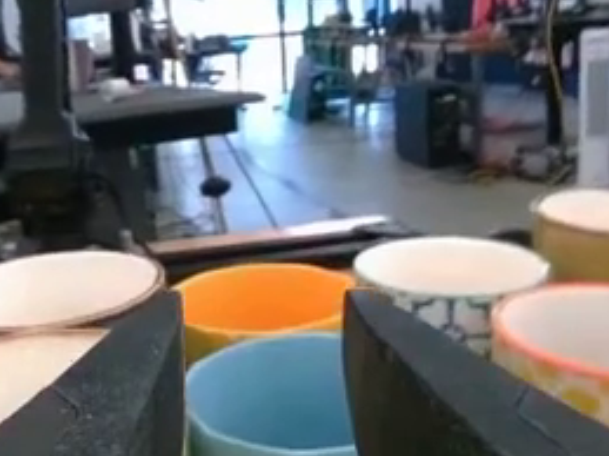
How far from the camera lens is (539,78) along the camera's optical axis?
5.170 meters

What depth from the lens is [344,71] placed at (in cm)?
603.0

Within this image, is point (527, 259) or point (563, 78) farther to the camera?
point (563, 78)

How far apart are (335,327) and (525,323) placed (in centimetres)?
7.7

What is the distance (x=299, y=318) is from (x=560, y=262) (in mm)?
124

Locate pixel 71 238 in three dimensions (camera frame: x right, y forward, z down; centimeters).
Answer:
(-23.5, 74.9, 1.1)

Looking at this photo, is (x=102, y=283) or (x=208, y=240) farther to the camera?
(x=208, y=240)

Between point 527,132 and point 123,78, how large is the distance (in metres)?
4.259

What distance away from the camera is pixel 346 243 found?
0.884 meters

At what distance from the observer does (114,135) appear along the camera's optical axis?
1.120 meters

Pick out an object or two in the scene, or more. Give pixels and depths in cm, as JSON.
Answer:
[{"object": "mugs", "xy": [276, 396], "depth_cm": 30.8}]

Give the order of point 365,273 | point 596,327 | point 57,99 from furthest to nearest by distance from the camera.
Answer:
point 57,99 → point 365,273 → point 596,327

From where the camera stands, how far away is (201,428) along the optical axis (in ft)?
0.774

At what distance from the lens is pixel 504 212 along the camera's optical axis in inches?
167.07

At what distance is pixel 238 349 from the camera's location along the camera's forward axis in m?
0.305

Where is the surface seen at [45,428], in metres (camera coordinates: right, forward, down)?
(-0.022, 0.065, 0.017)

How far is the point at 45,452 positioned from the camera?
0.061 metres

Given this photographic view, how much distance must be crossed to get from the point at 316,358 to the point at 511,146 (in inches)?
202.86
